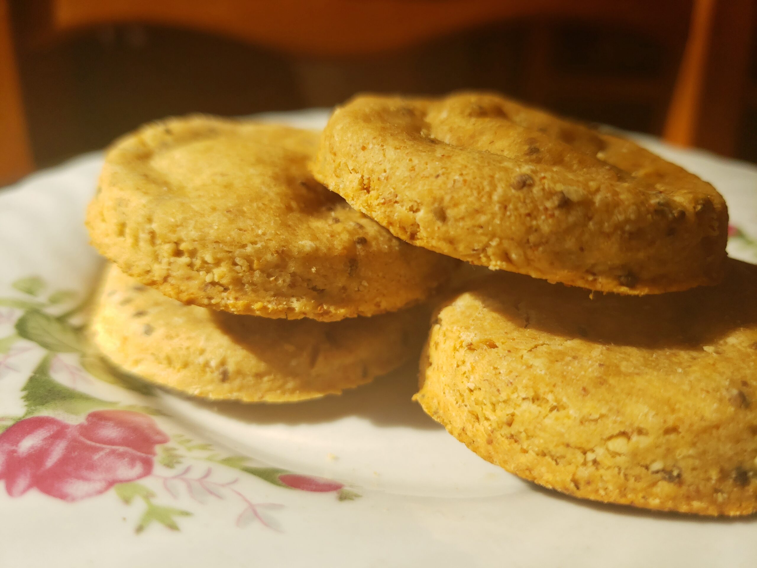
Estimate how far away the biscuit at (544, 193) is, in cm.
10.3
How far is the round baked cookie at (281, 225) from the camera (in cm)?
11.2
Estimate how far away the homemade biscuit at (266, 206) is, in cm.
11.2
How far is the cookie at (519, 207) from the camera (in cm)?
10.3
